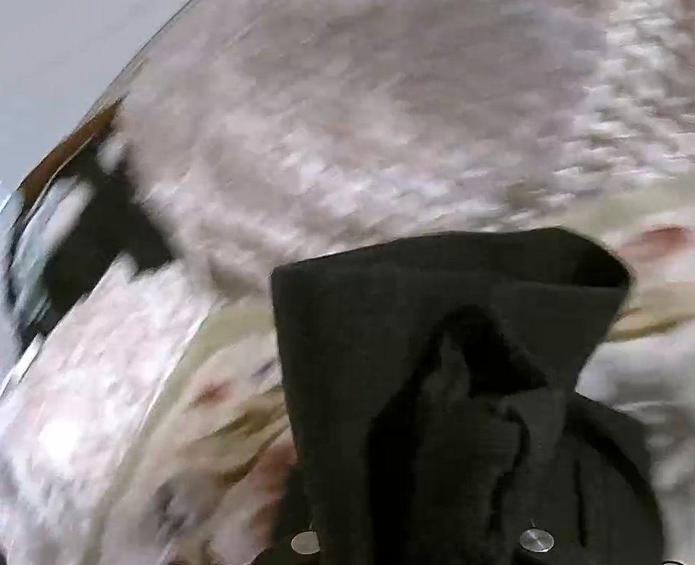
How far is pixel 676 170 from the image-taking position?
0.379 meters

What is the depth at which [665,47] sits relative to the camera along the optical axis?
0.331m

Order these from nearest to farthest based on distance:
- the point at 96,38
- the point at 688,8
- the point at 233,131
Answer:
the point at 688,8 < the point at 233,131 < the point at 96,38

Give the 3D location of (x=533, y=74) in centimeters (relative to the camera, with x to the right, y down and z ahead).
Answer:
(17.9, -21.9, 39.8)

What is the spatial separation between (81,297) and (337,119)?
47.2cm

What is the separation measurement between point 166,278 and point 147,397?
0.197 m

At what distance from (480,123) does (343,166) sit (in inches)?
6.85

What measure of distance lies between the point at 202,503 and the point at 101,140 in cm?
65.3

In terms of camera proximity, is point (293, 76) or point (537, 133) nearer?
point (537, 133)

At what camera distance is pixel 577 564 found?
0.059 m

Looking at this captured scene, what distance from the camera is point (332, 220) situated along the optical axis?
0.569 meters

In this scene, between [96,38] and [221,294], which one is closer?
[221,294]

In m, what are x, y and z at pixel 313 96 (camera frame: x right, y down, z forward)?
(-0.048, -0.234, 0.531)

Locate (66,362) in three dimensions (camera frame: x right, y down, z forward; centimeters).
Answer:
(-37.6, 9.0, 50.5)

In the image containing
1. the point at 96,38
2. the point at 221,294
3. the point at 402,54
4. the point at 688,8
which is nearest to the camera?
the point at 688,8

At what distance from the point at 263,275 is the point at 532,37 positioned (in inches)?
18.22

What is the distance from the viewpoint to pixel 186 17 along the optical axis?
57.7 centimetres

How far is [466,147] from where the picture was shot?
1.562ft

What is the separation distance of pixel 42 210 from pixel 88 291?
0.166 m

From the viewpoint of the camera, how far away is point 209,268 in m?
0.663

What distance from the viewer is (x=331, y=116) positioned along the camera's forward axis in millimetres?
534

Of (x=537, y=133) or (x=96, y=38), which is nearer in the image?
(x=537, y=133)

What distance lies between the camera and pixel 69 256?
63.5cm
